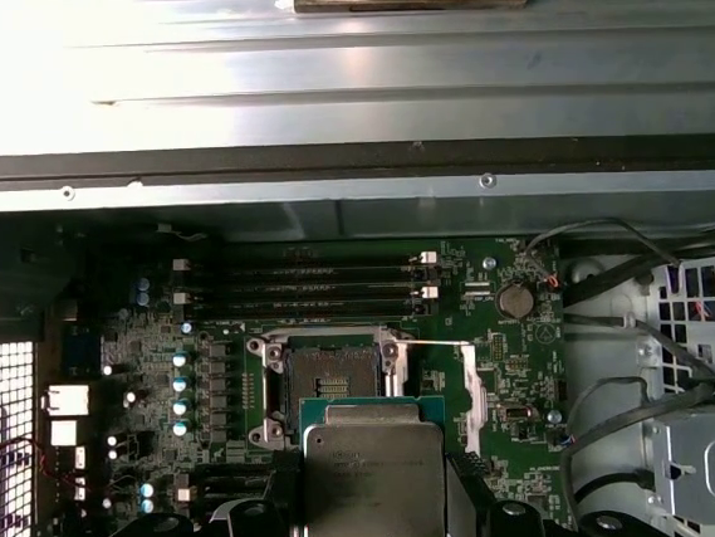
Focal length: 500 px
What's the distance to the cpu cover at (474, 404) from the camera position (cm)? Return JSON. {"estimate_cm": 30.2}
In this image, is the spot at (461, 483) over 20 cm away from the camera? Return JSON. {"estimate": false}
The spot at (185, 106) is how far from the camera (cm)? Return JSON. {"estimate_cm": 33.7}
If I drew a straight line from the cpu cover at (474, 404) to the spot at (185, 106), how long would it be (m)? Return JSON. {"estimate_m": 0.272}
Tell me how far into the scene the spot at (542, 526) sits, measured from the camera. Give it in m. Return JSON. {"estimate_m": 0.099}
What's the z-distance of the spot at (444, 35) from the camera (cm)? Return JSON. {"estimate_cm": 34.3}
